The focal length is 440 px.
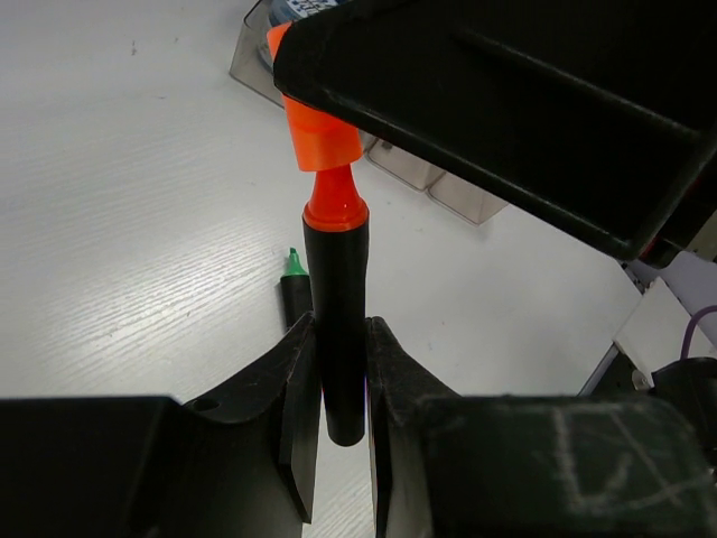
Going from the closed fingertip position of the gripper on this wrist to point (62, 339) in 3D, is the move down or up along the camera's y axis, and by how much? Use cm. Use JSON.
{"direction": "down", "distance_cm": 2.4}

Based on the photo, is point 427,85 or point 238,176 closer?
point 427,85

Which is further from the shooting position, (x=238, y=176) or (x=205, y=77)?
(x=205, y=77)

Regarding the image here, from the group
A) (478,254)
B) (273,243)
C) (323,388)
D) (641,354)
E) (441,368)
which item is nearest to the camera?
(323,388)

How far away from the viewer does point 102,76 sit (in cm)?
35.7

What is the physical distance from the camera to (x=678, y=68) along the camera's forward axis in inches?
3.11

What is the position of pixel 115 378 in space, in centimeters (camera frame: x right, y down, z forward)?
(-15.6, 6.5, 27.6)

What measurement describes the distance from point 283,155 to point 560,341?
0.36 m

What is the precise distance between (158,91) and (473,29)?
37.2 centimetres

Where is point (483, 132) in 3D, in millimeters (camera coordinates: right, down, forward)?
(25, -29, 88)

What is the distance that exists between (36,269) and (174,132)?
0.15 metres

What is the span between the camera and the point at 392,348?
0.359 ft

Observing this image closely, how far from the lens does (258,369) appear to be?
9.6 cm

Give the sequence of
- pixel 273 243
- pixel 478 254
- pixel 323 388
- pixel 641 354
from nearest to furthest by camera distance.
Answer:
pixel 323 388
pixel 273 243
pixel 478 254
pixel 641 354

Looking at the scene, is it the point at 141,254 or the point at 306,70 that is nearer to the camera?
the point at 306,70

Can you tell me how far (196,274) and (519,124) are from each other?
11.36 inches

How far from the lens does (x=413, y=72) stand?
0.09 m

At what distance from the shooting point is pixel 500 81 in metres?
0.09

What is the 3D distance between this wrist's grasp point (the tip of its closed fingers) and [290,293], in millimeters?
201

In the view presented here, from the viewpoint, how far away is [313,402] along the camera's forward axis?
0.08 m

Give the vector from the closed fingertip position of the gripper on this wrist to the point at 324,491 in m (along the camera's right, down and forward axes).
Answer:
(-0.020, 0.135, 0.156)

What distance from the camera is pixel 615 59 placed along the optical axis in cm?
8.1

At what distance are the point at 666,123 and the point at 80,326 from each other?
315mm

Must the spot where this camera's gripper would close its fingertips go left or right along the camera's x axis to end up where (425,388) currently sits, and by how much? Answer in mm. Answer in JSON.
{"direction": "right", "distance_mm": 18}

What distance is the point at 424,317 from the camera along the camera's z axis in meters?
0.41

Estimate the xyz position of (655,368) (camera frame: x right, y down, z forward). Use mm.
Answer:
(369, 116, 544)

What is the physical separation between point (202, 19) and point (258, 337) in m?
0.33
